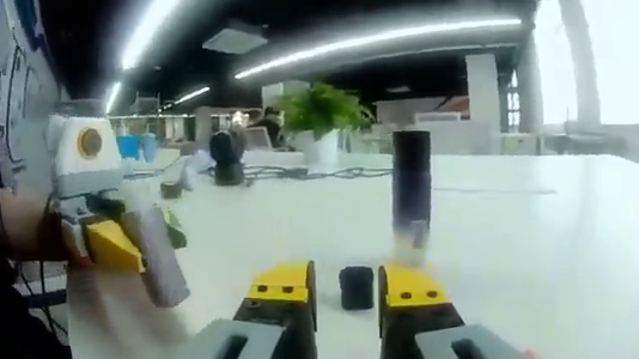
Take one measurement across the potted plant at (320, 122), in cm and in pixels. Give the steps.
Real size ≈ 28.7 cm
Edges: (296, 138), (357, 98)
Size in the image = √((357 - 296)² + (138 - 98)²) = 73 px
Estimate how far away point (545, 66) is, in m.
2.920
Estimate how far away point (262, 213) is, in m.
0.379
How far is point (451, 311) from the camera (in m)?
0.066
